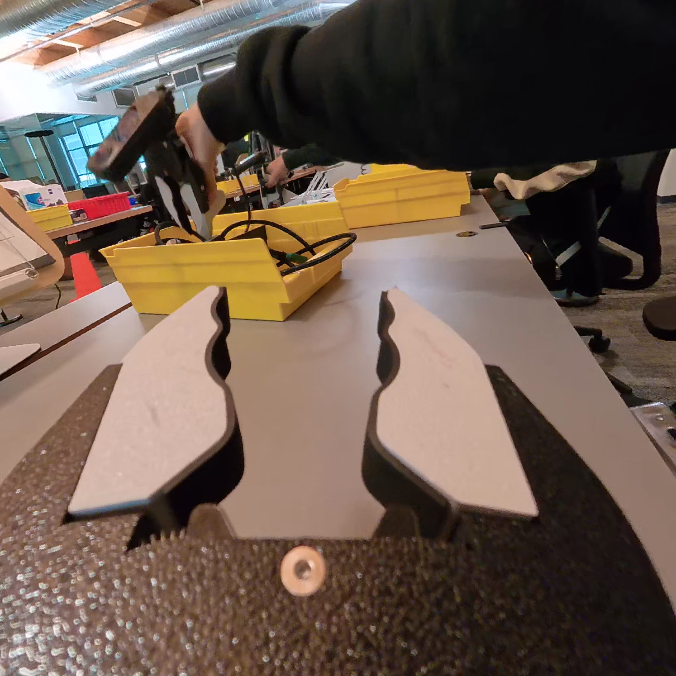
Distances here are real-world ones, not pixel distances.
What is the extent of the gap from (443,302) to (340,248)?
0.132 meters

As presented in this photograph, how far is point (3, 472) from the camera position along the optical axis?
0.254 meters

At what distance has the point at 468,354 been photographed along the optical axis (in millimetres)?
97

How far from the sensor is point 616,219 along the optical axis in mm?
1040

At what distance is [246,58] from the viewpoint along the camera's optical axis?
33.7 centimetres

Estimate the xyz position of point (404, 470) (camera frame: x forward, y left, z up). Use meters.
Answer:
(0.069, -0.012, -0.024)

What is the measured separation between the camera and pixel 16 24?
3355 millimetres

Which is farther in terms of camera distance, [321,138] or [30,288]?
[30,288]

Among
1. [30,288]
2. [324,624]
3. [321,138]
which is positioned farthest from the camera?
[30,288]

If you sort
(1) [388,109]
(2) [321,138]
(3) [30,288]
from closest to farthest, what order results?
(1) [388,109]
(2) [321,138]
(3) [30,288]

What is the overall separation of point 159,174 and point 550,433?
0.514 meters

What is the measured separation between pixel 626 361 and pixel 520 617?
179.1cm

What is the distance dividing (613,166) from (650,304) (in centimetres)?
76.2

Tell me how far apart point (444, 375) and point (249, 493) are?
0.550ft

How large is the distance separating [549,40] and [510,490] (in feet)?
0.921

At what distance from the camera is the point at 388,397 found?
8.3 centimetres

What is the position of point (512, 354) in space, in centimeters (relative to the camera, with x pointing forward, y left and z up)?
(30.6, -13.8, -1.2)

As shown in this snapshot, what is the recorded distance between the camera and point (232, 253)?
1.280 feet

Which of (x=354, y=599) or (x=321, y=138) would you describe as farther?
(x=321, y=138)

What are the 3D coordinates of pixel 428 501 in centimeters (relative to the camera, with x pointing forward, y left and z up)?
(6.7, -1.5, -2.8)

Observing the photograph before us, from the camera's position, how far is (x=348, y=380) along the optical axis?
303 millimetres

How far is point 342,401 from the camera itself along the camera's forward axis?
280 millimetres
